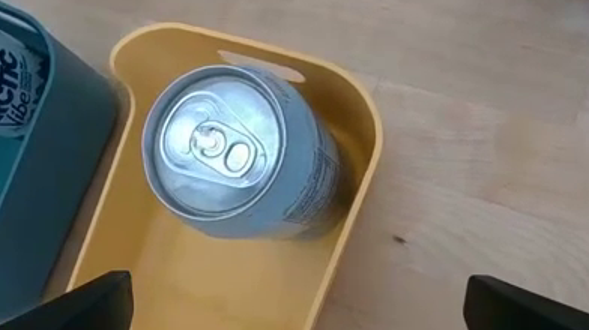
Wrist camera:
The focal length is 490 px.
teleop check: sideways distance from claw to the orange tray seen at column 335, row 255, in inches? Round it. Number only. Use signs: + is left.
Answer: -1
